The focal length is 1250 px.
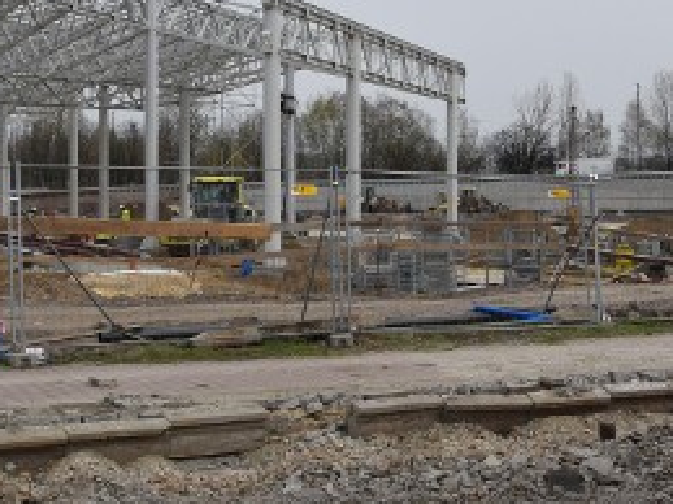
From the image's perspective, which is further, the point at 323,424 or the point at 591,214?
the point at 591,214

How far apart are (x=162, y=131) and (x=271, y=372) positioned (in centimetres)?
6216

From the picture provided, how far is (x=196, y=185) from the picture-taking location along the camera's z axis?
56.0m

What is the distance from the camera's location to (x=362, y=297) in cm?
1926

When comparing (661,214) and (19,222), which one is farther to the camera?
(661,214)

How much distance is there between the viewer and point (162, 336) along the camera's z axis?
15037 millimetres

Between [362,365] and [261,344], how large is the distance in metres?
1.57

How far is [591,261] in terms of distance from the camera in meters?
18.1

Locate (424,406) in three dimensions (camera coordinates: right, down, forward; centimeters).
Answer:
(75, 131, 1067)

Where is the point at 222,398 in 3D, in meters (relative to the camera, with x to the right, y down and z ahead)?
(-1.02, 1.32, 11.60)

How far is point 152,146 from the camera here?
3876 cm

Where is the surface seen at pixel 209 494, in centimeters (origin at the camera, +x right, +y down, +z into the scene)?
(-90, 174, 926)

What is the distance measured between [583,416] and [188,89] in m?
43.4

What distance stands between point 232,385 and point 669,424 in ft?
13.7

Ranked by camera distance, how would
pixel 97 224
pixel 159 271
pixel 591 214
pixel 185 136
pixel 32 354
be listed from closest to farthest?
pixel 32 354 → pixel 591 214 → pixel 97 224 → pixel 159 271 → pixel 185 136

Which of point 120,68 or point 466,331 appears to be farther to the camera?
point 120,68

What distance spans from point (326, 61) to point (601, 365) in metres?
30.4

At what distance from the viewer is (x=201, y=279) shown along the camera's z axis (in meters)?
28.0

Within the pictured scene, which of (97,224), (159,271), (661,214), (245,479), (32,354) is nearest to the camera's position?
(245,479)

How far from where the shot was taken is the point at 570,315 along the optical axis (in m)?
17.6

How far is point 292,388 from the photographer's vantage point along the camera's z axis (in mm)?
12152

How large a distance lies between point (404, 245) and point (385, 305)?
1516 millimetres

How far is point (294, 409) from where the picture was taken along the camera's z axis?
11087mm
